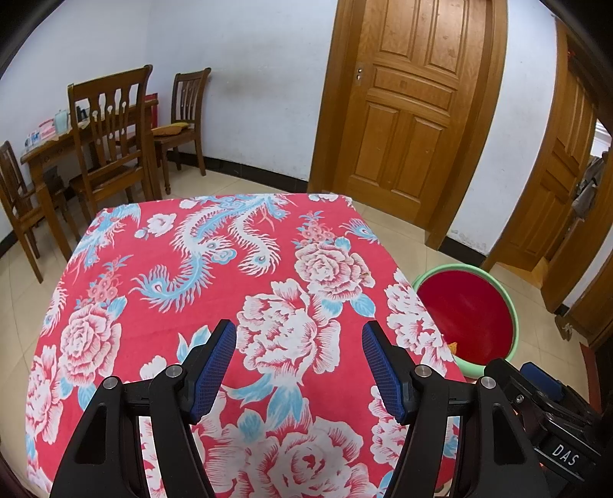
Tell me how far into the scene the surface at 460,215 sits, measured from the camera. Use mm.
roughly 1198 millimetres
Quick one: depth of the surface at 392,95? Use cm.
roughly 113.7 centimetres
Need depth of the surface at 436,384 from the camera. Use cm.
roughly 6.5 centimetres
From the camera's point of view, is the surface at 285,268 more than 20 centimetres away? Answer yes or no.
yes
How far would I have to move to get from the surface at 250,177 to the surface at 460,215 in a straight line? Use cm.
roughly 153.6 centimetres
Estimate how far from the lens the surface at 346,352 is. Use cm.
roughly 24.4 centimetres
